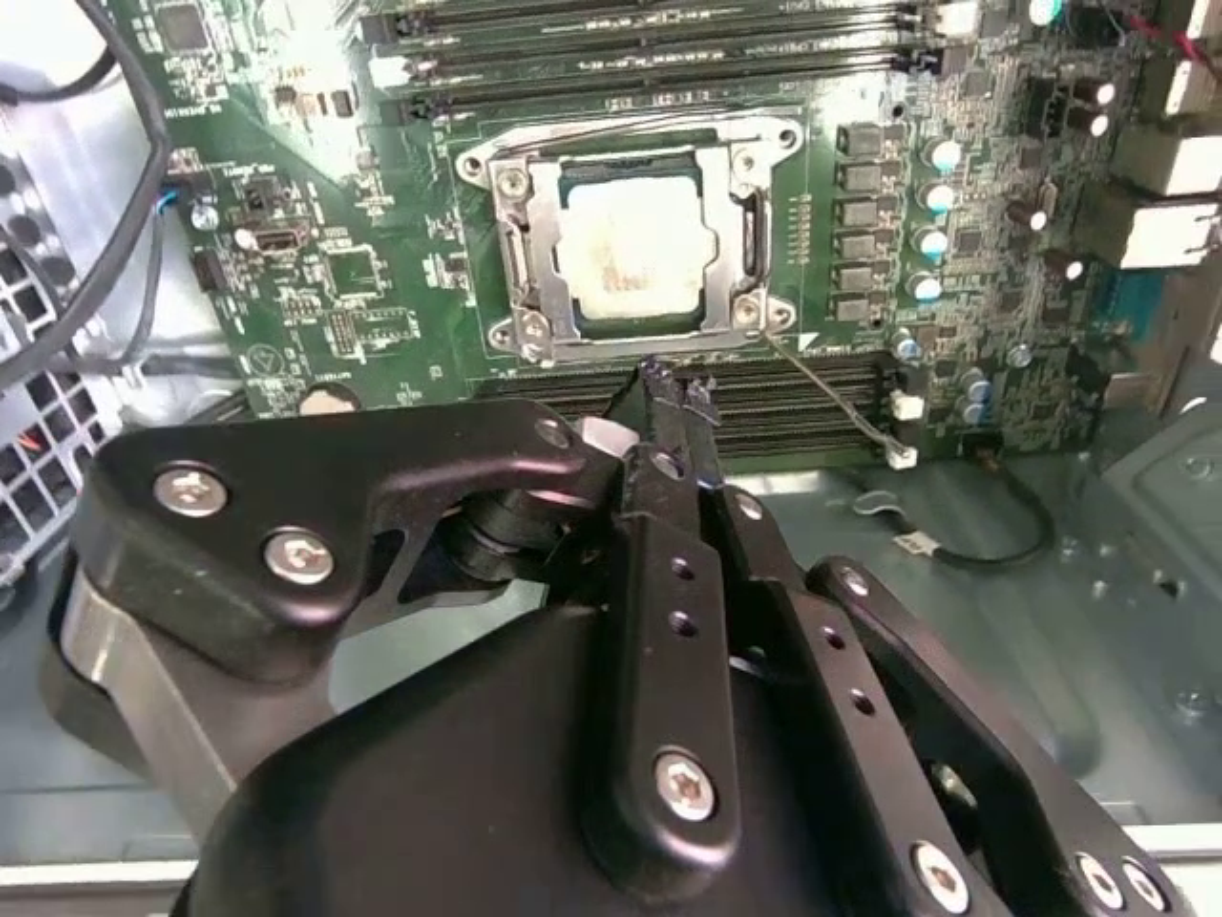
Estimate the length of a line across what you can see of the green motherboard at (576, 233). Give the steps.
Real span ≈ 27.8 cm
Opposite edges: (189, 233), (1070, 233)
Span in pixels = 1070 − 189 = 881 px
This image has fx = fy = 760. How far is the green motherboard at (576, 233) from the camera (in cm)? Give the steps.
Distance = focal length × real span ÷ span in pixels = 760 × 27.8 ÷ 881 = 24.0 cm
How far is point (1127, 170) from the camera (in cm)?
21.5
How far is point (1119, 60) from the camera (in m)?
0.21
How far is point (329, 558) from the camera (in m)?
0.07
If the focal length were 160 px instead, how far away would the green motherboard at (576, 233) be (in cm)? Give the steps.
Distance = focal length × real span ÷ span in pixels = 160 × 27.8 ÷ 881 = 5.0 cm
